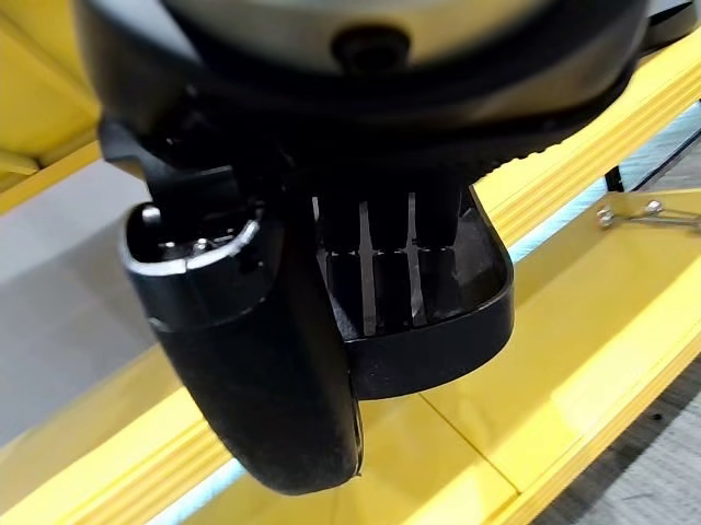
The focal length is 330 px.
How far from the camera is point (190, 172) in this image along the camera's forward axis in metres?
0.060

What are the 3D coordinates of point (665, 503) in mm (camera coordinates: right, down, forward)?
(489, 357, 497)

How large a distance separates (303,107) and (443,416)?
651 millimetres

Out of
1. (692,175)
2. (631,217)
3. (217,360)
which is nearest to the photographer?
(217,360)

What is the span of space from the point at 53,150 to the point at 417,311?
62.5 centimetres

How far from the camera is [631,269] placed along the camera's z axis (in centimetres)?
66.1

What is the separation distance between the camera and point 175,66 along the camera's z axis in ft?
0.147

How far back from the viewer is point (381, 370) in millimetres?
89

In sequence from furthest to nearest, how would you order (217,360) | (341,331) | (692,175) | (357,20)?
(692,175)
(341,331)
(217,360)
(357,20)

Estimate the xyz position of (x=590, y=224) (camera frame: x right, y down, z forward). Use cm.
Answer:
(61.8, -12.7, 84.8)

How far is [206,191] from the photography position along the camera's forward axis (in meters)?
0.061

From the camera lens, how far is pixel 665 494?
50.6 cm

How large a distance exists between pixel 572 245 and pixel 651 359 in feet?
1.268

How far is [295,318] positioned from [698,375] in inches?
35.39

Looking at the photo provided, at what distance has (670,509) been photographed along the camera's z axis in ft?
1.601

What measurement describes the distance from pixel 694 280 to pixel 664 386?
0.215 m

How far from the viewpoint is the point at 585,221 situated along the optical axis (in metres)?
0.872

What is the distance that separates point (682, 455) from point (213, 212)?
2.658 ft

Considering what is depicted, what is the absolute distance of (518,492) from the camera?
0.450 meters

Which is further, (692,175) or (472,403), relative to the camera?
(692,175)

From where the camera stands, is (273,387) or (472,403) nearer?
(273,387)

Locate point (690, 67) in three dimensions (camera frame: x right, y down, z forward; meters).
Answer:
(0.440, -0.268, 0.412)

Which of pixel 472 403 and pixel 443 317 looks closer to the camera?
pixel 443 317
